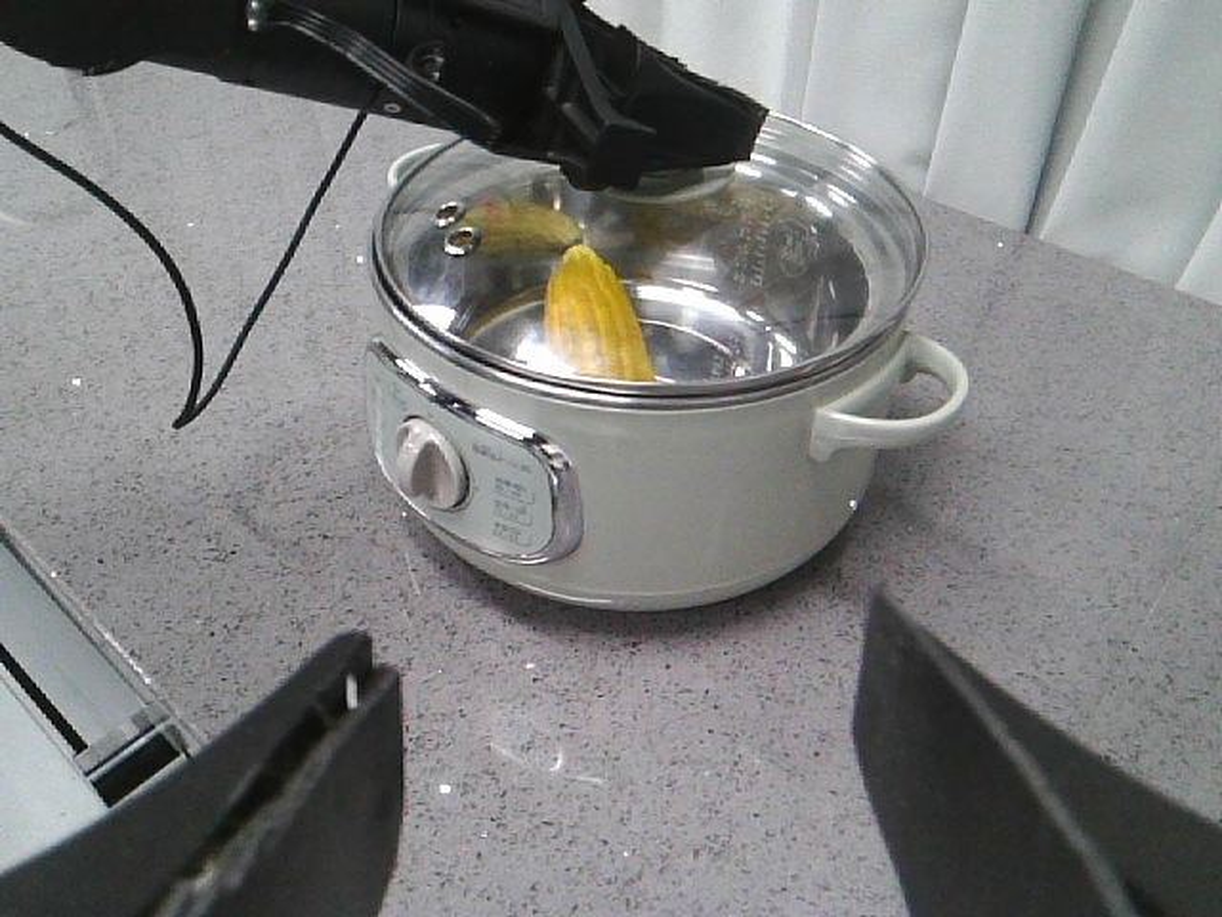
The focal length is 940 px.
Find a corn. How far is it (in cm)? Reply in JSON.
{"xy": [592, 325], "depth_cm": 44.0}
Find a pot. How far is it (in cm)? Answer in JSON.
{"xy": [680, 488], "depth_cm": 35.5}
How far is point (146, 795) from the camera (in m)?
0.079
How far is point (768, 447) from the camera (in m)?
0.354
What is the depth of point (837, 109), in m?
0.758
